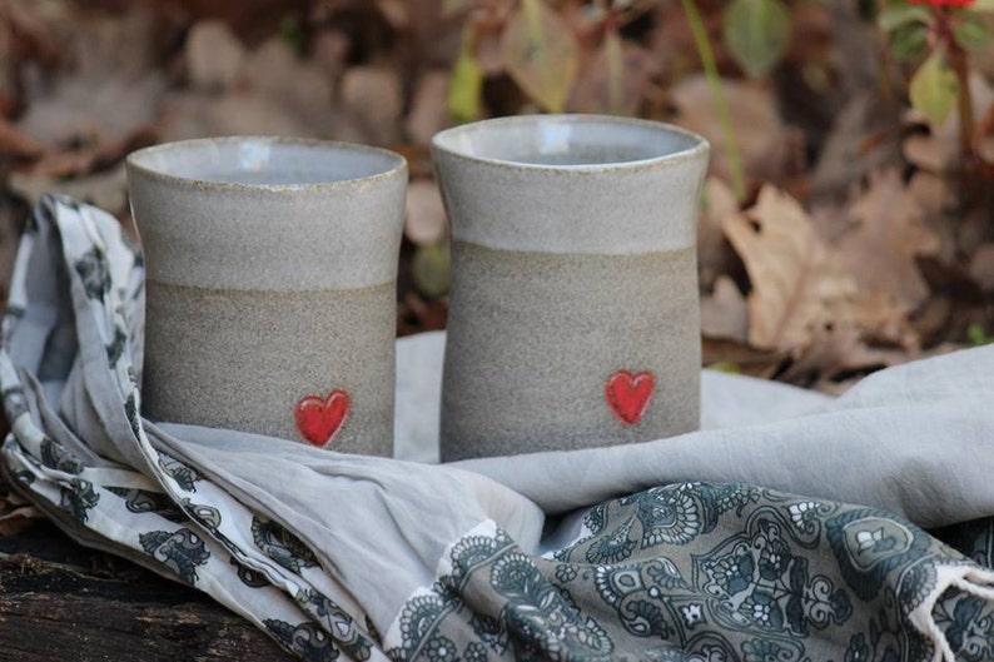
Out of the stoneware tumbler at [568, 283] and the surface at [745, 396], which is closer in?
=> The stoneware tumbler at [568, 283]
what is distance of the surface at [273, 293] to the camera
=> 0.626 metres
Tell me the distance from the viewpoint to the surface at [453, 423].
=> 0.677 metres
